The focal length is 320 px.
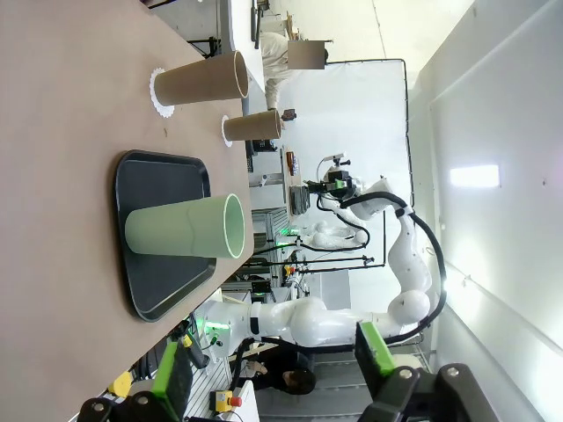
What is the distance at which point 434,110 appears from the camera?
3.55 m

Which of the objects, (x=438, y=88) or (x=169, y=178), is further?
(x=438, y=88)

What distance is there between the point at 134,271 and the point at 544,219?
2.52 metres

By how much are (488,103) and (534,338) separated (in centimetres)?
205.5

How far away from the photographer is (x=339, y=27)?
364.5 centimetres

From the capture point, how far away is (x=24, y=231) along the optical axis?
24.4cm

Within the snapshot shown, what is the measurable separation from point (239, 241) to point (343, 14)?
4286mm

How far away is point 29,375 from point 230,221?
0.34 meters

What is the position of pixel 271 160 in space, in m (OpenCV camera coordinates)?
(-0.041, -0.567, 3.112)

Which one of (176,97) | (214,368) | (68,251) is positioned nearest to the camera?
(68,251)

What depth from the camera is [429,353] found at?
3.72 m

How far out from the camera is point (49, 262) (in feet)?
0.91

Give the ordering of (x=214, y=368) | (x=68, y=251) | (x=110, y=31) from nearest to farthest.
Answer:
(x=68, y=251), (x=110, y=31), (x=214, y=368)

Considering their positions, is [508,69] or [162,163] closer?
[162,163]

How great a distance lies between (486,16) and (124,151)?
10.283ft

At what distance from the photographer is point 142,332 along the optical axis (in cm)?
44.3

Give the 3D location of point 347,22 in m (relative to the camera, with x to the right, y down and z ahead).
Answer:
(0.958, -2.592, 3.610)

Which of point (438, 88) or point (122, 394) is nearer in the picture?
point (122, 394)

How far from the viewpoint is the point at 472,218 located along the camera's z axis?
2850mm

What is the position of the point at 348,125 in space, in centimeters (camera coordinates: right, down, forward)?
(80.3, -101.8, 334.5)

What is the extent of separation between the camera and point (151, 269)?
0.49 metres

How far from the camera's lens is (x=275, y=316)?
0.95 meters

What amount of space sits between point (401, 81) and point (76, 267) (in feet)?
12.22
